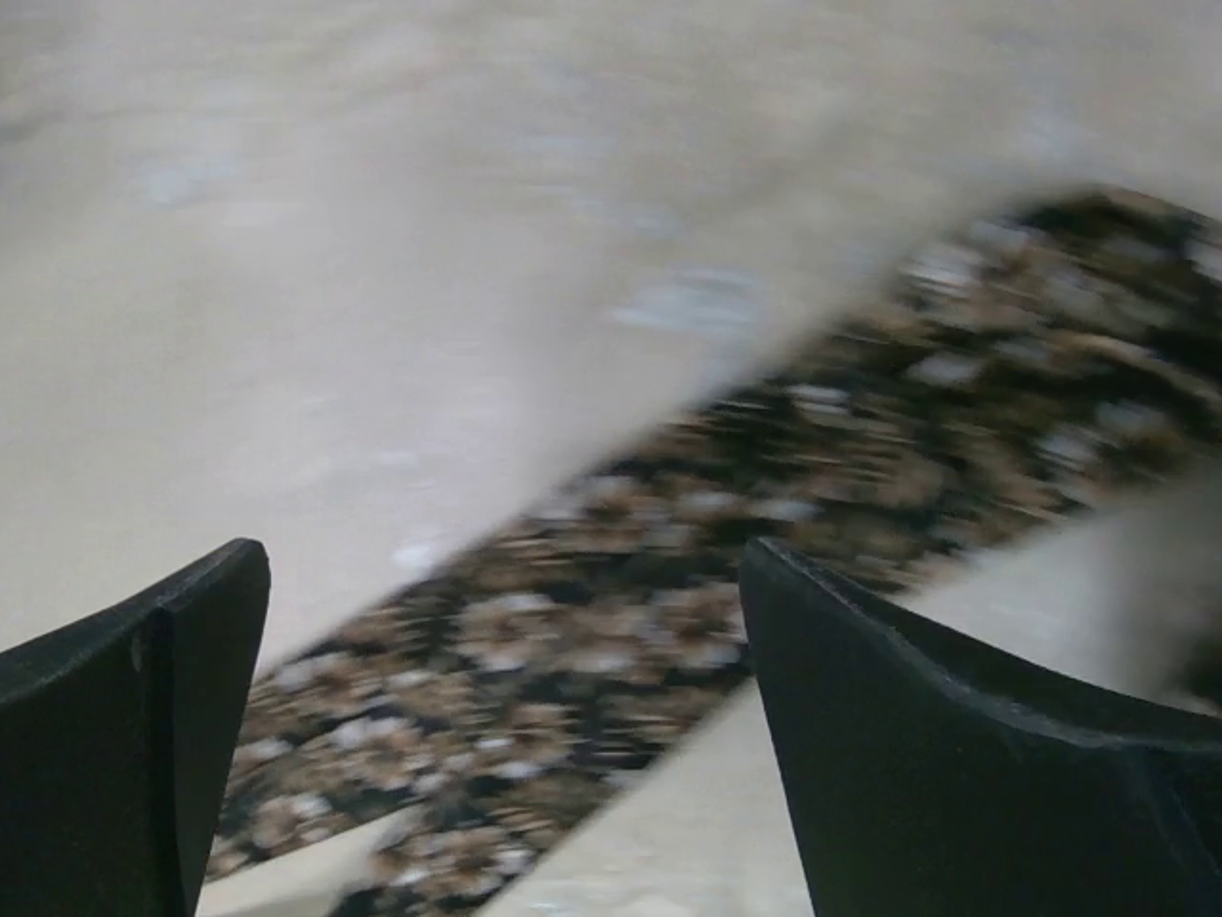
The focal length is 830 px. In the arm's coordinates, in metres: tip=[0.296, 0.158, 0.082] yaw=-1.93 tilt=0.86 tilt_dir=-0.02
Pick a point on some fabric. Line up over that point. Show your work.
Fabric: at (1072, 352)
Spot straight below the gripper: (601, 508)
Gap right in the image ≈ 0.101 m
Gap up in the image ≈ 0.037 m
Image right, in the arm's axes = (cos(yaw), sin(yaw)) = (cos(-1.93), sin(-1.93)) = (-0.352, -0.936)
Image up, in the arm's axes = (-sin(yaw), cos(yaw)) = (0.936, -0.352)
Move = gap right × image right + gap up × image up = 0.101 × (-0.352, -0.936) + 0.037 × (0.936, -0.352) = (-0.001, -0.108) m
New position = tip + move = (0.296, 0.158) + (-0.001, -0.108) = (0.295, 0.050) m
Distance to move = √((-0.001)² + (-0.108)²) = 0.108 m
Lined up before the move (within 0.02 m)? 0.108 ≥ 0.02, so no
